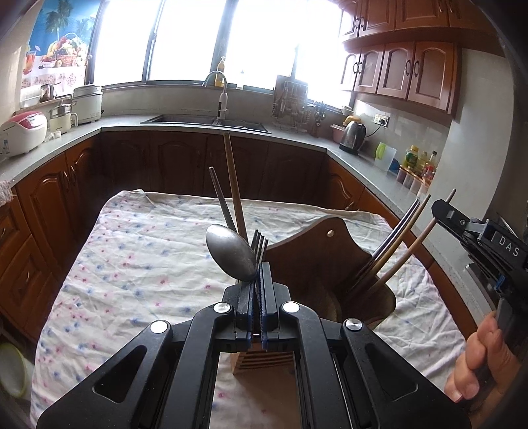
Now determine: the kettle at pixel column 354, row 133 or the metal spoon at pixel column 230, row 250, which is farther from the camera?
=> My answer is the kettle.
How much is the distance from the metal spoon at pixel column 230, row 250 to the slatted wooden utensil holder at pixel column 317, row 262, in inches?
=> They're about 4.0 inches apart.
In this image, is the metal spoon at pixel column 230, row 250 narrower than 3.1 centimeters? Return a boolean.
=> true
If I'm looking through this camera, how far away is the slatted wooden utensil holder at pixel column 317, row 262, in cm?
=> The depth is 17.2 centimeters.
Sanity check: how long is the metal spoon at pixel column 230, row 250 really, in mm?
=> Roughly 37 millimeters at its longest.
